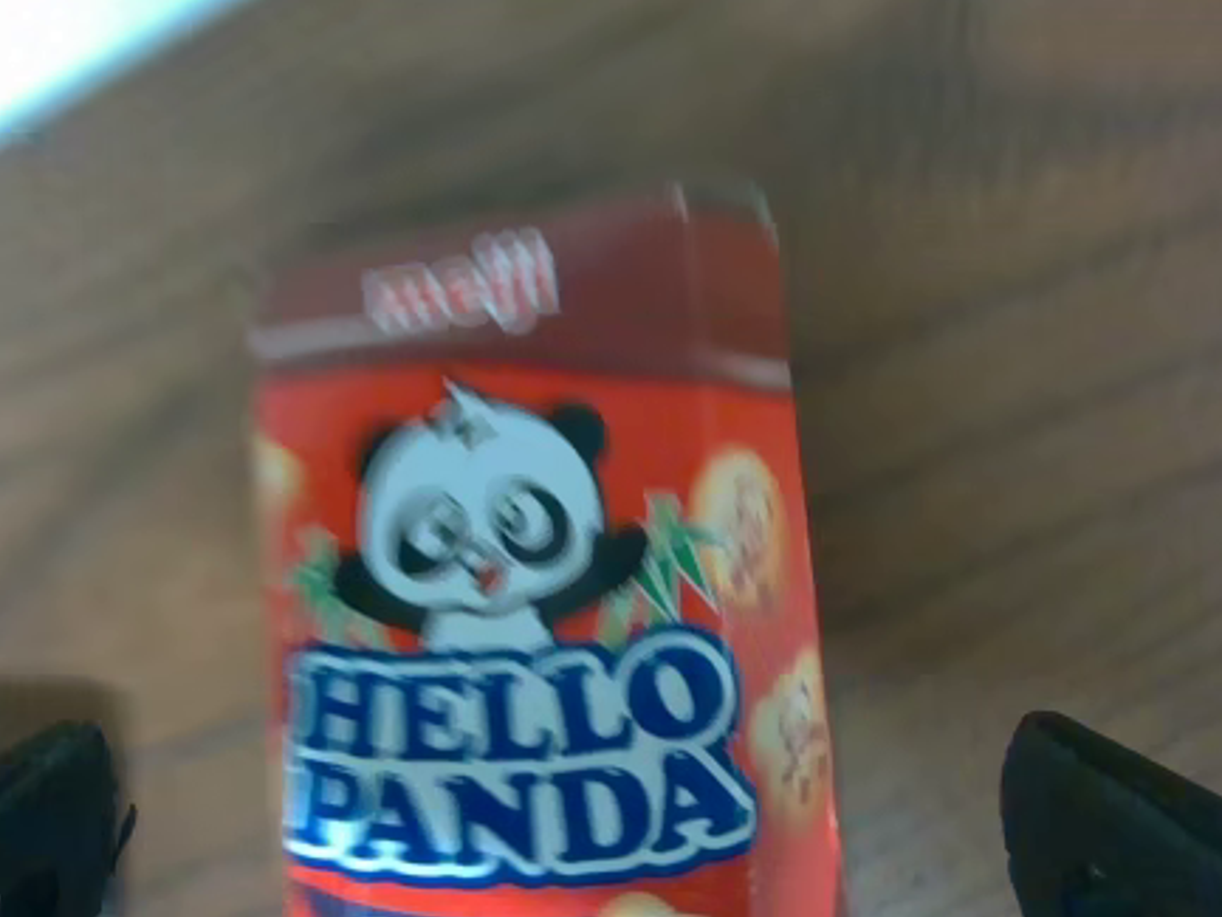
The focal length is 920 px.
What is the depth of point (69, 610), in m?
0.167
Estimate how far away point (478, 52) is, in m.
0.164
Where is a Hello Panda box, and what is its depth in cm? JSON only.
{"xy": [557, 780], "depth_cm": 10.7}
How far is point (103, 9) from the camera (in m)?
0.178
